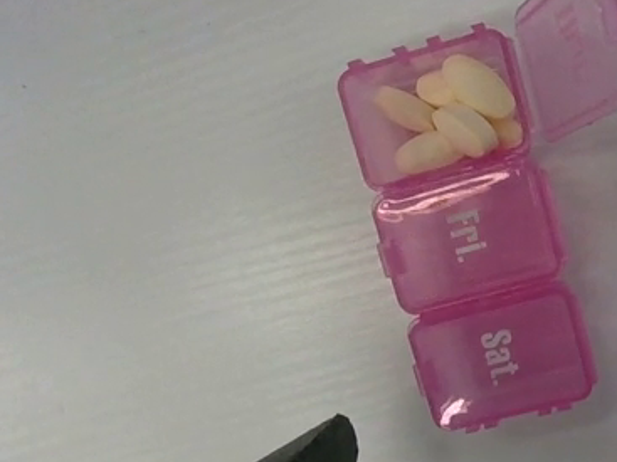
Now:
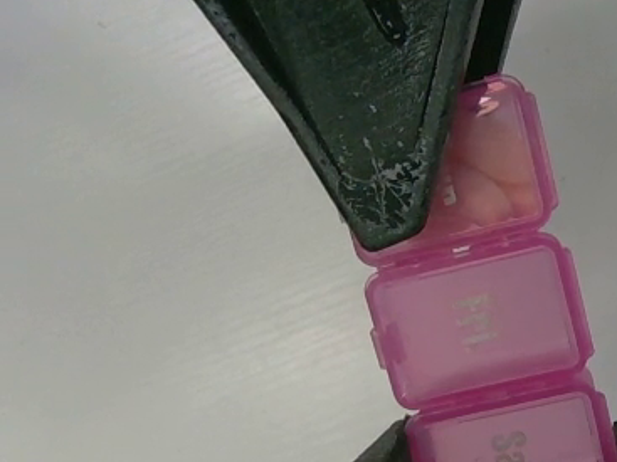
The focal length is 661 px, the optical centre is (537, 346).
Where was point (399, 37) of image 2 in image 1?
moved
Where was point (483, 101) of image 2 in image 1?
moved
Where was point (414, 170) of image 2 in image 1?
moved
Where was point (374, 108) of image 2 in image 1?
moved
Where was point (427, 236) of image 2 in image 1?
moved
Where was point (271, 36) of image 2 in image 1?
moved
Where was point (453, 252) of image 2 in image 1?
moved
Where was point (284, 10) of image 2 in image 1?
moved
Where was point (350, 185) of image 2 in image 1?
moved
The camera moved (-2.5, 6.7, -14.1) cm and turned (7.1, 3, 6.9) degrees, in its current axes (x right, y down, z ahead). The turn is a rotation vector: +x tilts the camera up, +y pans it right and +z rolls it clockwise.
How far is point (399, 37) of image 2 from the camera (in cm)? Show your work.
Same point in image 1: it moved, so can't triangulate
Depth by eye: about 10.7 cm
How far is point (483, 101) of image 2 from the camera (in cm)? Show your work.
Same point in image 1: it moved, so can't triangulate
Depth by eye: about 12.1 cm
